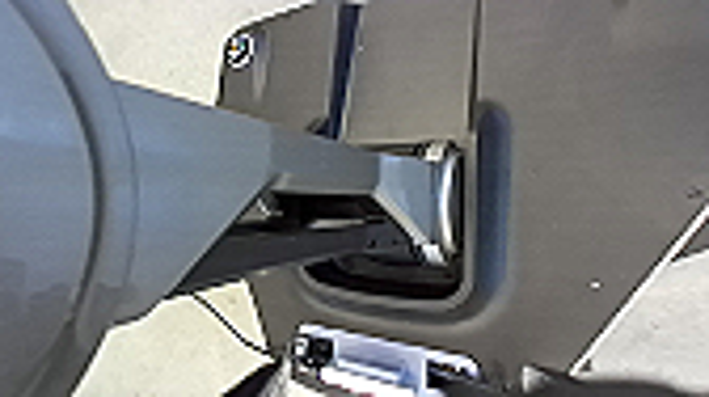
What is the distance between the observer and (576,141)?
36.1cm

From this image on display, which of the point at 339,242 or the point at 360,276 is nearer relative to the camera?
the point at 339,242

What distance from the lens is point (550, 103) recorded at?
0.376m

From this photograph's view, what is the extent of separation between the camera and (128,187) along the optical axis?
97 mm

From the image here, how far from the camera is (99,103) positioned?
10.5 centimetres

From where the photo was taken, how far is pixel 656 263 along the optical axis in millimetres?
320

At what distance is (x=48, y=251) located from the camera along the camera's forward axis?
90 mm

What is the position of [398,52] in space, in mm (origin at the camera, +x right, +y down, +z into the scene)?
(62, -199, 520)

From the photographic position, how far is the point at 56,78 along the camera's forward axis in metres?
0.096

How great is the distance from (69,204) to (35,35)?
0.041 metres

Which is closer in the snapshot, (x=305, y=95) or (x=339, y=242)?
(x=339, y=242)

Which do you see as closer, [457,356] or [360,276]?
[457,356]

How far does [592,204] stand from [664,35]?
16.6cm

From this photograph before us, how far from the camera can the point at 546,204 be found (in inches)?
14.25

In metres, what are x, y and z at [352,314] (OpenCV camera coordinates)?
(-0.001, 0.138, 0.452)

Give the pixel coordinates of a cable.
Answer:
(225, 323)

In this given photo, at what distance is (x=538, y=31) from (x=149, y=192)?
1.347 feet

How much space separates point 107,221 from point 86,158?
17mm
